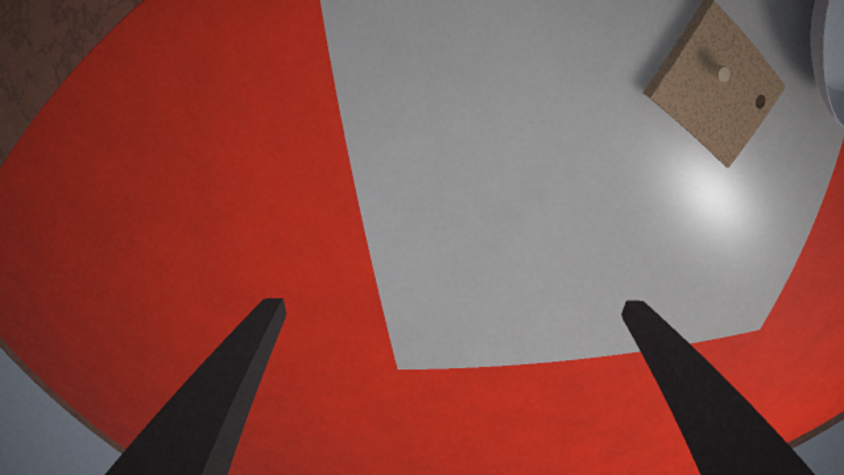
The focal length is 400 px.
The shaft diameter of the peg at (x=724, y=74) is 0.9 cm.
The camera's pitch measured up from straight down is 36°.
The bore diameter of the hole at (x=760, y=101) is 1.0 cm.
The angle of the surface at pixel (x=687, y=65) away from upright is 90°.
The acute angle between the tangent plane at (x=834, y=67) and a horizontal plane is 0°.
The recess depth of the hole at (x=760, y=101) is 0.5 cm.
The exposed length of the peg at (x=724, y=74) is 1.1 cm.
